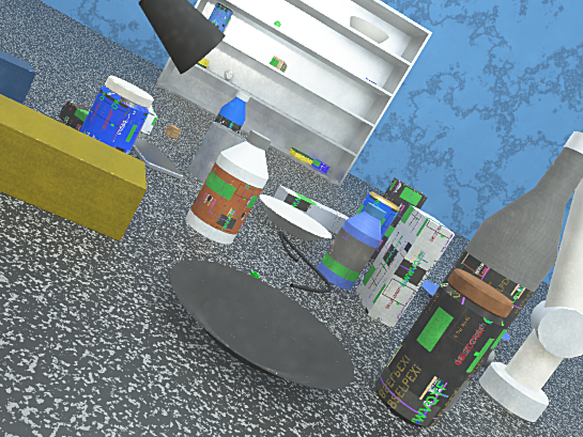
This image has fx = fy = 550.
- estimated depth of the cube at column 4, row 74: 712 millimetres.
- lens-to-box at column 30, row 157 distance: 469 millimetres.
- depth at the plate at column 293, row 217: 1039 millimetres.
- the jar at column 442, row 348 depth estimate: 482 millimetres.
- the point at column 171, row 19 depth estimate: 608 millimetres.
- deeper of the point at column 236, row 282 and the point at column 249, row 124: The point at column 249, row 124.
